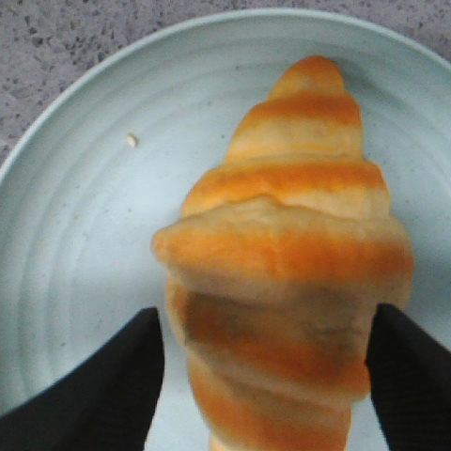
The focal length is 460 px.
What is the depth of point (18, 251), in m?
0.147
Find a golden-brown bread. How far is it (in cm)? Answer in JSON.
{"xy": [285, 249], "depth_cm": 12.6}
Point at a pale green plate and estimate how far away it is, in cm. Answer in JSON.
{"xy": [64, 268], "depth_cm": 15.8}
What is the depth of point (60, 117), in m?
0.142
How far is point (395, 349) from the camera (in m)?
0.097
